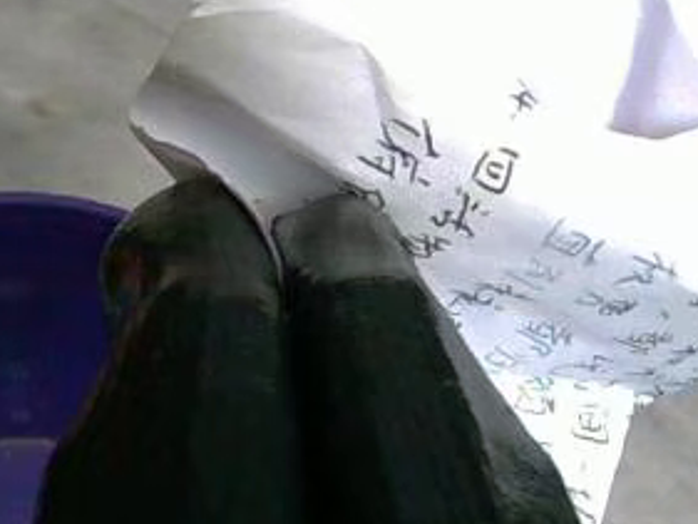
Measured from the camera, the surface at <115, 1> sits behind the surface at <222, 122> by 66.5 centimeters.
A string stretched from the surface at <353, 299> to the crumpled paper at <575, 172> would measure 3.9 centimeters.
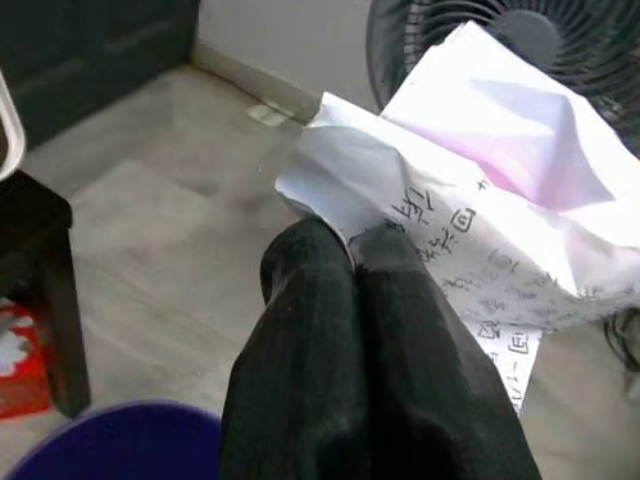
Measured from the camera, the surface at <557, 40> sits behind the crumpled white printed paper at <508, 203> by 31.7 centimeters.
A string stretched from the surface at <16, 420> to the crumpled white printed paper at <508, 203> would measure 87.2 centimeters.
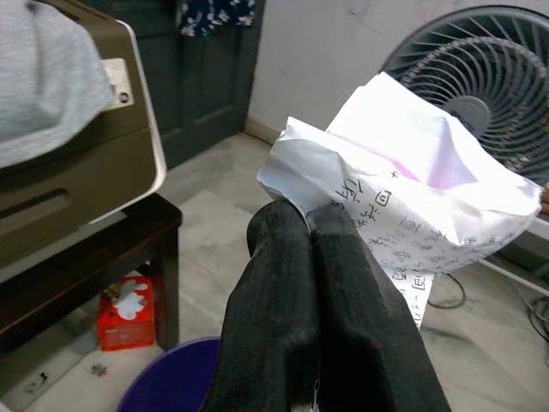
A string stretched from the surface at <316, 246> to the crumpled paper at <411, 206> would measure 3.5 centimeters.
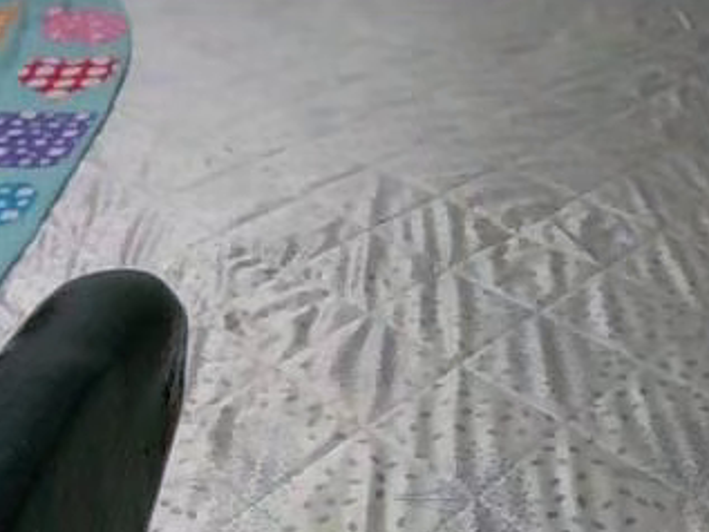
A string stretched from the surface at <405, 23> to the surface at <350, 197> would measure 49.5 centimeters.
